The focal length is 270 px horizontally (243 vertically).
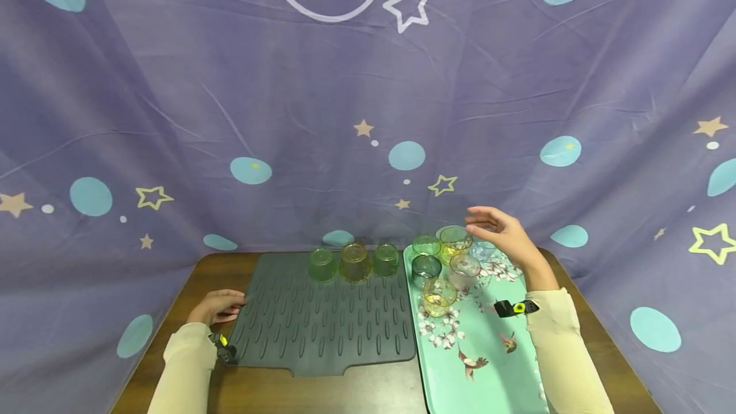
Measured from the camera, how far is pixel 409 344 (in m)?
0.583

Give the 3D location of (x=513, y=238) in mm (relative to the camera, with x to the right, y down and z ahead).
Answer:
(235, 59, 468)

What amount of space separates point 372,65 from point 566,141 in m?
0.414

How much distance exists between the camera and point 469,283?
69.7cm

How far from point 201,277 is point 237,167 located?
398 mm

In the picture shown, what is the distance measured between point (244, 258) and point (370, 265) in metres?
0.346

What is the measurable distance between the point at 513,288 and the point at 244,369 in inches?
25.23

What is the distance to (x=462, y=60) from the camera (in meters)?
0.410

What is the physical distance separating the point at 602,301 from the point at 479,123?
1.898ft

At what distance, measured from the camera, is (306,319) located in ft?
2.040

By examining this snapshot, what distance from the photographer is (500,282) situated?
0.703 m

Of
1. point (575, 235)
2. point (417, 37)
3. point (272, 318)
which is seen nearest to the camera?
point (417, 37)

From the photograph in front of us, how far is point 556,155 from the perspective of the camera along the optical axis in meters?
0.566

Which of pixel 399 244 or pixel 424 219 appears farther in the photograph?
pixel 399 244

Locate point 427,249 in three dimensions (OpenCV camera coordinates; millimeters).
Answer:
(149, 133, 781)

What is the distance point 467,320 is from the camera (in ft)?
2.050

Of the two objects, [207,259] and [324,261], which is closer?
[324,261]

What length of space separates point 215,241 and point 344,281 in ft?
1.166

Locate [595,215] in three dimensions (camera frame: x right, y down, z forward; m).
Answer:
(0.506, 0.020, 0.630)

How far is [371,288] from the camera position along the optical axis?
68.8 cm

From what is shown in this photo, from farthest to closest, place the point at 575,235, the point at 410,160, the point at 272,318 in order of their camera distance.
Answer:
1. the point at 575,235
2. the point at 272,318
3. the point at 410,160

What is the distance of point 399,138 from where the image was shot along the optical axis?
51.3cm

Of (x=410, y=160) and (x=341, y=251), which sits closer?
(x=410, y=160)
